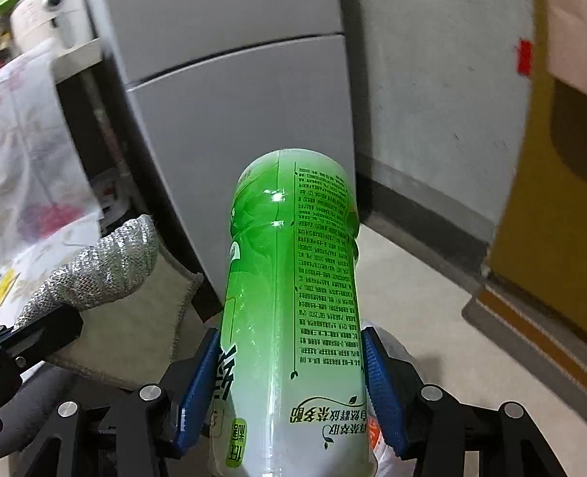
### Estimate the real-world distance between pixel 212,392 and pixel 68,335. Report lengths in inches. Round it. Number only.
3

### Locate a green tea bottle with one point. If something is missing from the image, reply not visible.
296,318

